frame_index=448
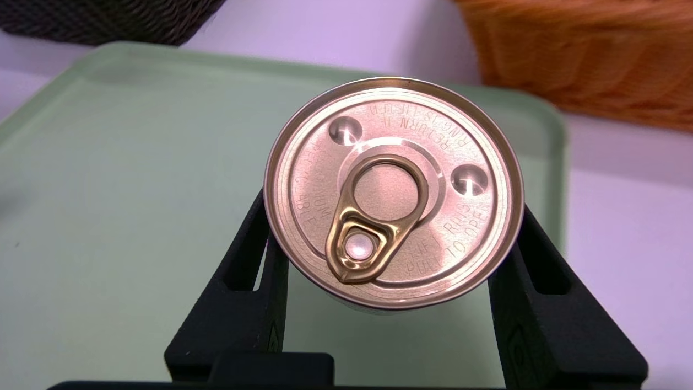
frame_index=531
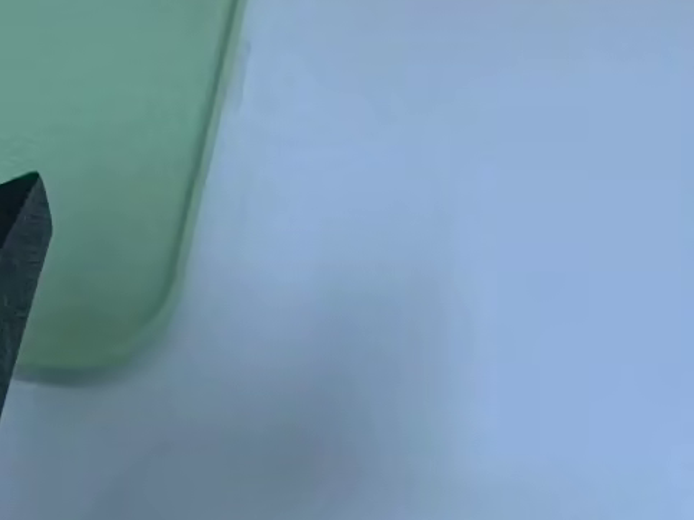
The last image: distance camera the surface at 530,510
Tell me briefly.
28.7 cm, roughly.
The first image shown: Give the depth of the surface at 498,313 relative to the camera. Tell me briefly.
Estimated at 9.6 cm.
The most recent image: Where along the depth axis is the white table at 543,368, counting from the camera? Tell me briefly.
About 30.4 cm from the camera.
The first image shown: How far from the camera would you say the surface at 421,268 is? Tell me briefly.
8.6 cm from the camera.
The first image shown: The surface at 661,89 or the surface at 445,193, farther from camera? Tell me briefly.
The surface at 661,89, by depth.
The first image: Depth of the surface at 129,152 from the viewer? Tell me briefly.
I'd estimate 24.9 cm.
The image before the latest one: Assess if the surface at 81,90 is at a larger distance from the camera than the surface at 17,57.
No
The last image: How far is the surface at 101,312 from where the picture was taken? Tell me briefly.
30.3 cm from the camera.
